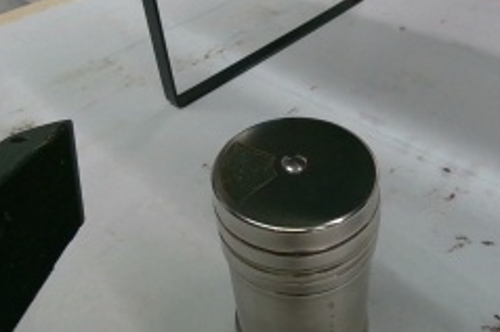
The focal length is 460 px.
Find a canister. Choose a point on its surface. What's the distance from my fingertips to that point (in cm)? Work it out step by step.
Where the fingertips would meet: pixel (290, 136), depth ≈ 11.2 cm
Canister: pixel (297, 242), depth ≈ 9.7 cm
Forward = object depth - fingertip depth = 9.7 - 11.2 = -1.5 cm
Right of the fingertips ≈ 0.0 cm
Down from the fingertips ≈ 2.2 cm
Straight-line distance = √(forward² + right² + down²) = √((-1.5)² + 0.0² + 2.2²) = 2.7 cm
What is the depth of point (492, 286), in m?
0.16
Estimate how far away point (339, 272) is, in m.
0.11
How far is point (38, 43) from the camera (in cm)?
36.6
